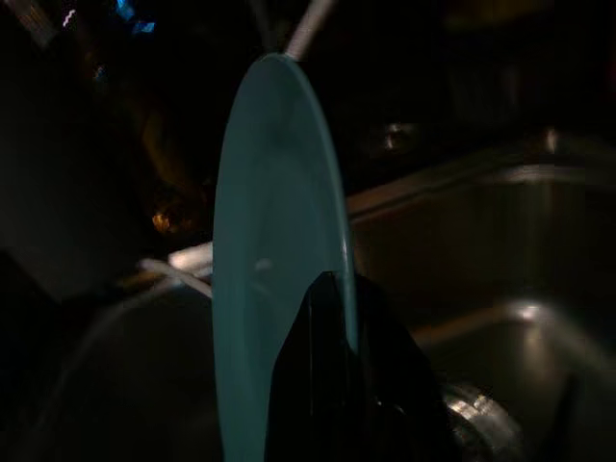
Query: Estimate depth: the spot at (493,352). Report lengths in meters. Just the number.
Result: 0.448
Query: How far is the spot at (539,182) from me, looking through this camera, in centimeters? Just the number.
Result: 38.9
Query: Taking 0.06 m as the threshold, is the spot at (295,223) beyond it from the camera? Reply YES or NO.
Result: YES.
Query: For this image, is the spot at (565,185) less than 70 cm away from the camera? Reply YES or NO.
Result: YES.
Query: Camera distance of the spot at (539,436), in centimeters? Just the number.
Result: 37.6
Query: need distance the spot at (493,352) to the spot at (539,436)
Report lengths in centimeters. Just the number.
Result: 9.4
